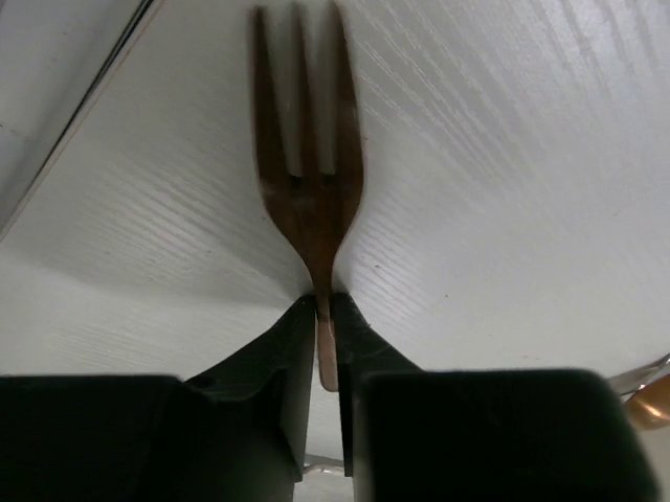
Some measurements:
Input: How far is point (514, 294) from where the picture was taken, in inches? Return JSON.
Output: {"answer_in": 5.8}
Input: I need to know: is point (385, 267) over 7.8 inches from the camera? Return JSON.
Output: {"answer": false}
Input: Estimate the real-world distance between point (385, 267) and point (487, 346). (Unit: inches) Return JSON.
Output: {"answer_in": 3.2}
Input: So is point (335, 159) further from the camera than 2 inches, would you say? Return JSON.
Output: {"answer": true}
